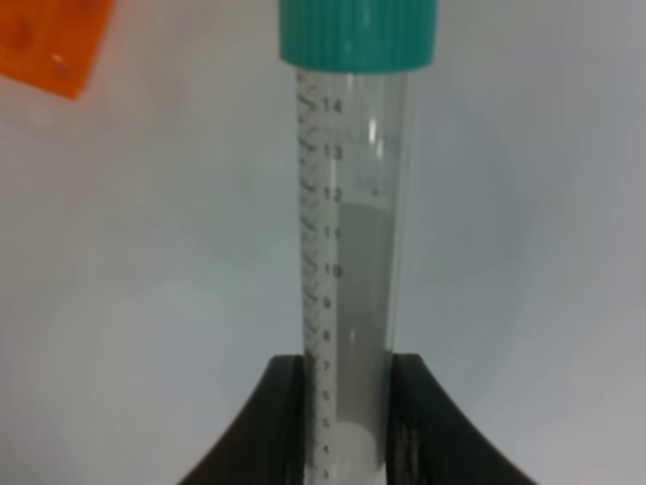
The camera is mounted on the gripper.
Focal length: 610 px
The spot at pixel <446, 282> — depth? (in cm) Format: JSON
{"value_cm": 30.5}

Report the depth value at the spot at pixel <57, 358>. (in cm) Format: JSON
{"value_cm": 30.4}

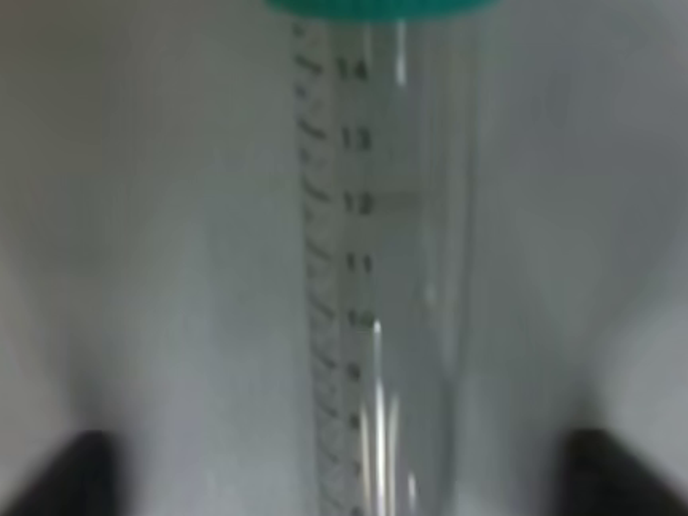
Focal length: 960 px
The test tube located at <389, 269> — depth? (in cm) Format: JSON
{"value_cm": 12.0}

Report the depth value at the spot at pixel <494, 23>. (in cm) Format: JSON
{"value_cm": 11.0}

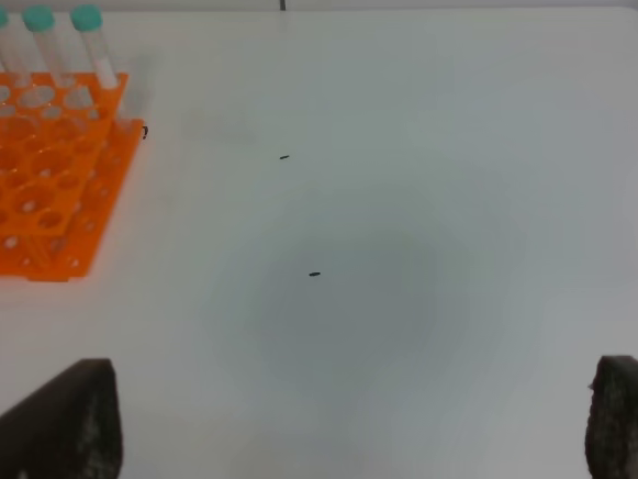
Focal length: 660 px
The rack located at <46, 189> — depth? (in cm) Format: JSON
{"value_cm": 45.6}

Report the depth value at the spot at pixel <298, 180>. (in cm) Format: JSON
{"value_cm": 52.1}

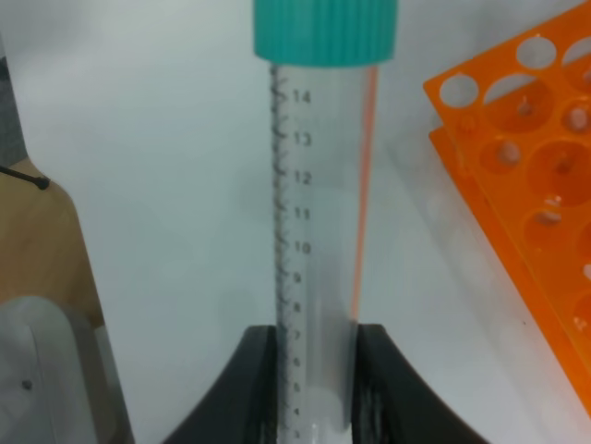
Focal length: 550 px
The spot at pixel <362, 243> — depth? (in cm) Format: JSON
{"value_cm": 27.9}

Report the depth value at the spot at pixel <256, 263>. (in cm) Format: JSON
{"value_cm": 29.8}

